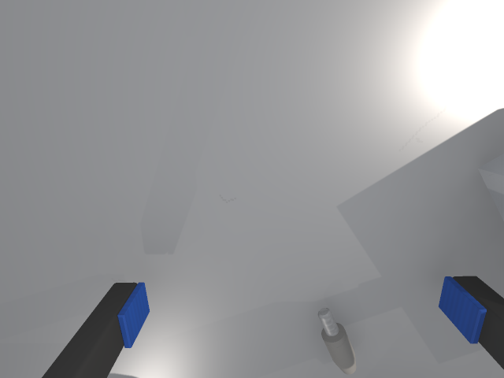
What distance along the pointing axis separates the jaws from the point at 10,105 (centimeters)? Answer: approximately 1.4 centimeters
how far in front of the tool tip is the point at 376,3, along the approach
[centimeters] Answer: approximately 1.3 centimeters
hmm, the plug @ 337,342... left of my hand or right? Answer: right
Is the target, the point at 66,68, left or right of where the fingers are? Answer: left
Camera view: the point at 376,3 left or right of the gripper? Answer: right
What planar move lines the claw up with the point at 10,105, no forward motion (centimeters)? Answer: left 10.0 centimeters / up 6.7 centimeters
